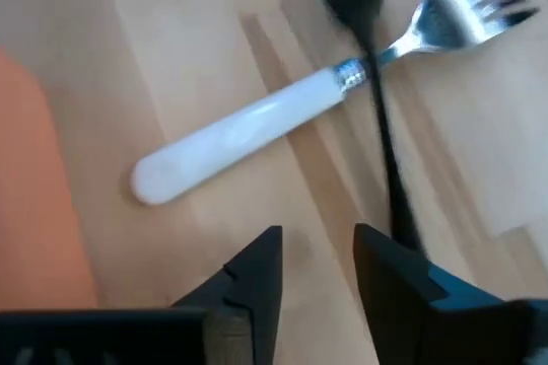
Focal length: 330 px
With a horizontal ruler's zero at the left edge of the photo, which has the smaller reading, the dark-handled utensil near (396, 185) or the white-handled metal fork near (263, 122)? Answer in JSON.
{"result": "the white-handled metal fork"}
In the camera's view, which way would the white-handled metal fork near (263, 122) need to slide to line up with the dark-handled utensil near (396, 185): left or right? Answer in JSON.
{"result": "right"}
